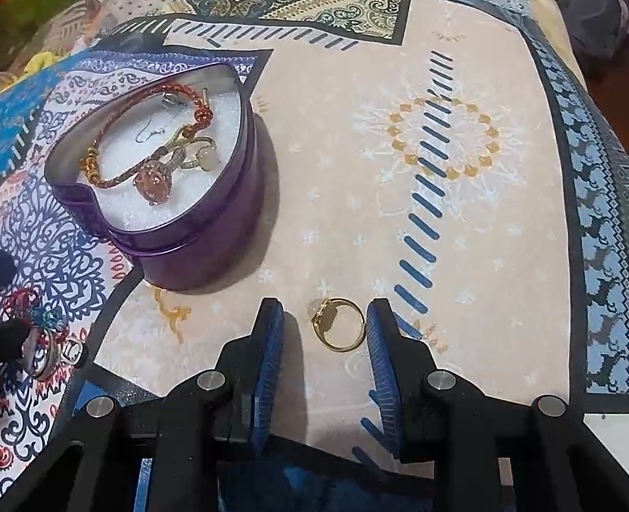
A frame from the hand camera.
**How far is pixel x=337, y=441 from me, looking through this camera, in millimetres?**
99 millimetres

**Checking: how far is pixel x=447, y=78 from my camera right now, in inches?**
7.0 inches

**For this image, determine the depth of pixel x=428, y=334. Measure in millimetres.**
116 millimetres

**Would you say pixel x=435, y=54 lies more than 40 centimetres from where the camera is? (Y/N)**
N

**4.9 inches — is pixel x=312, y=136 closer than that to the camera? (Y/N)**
N

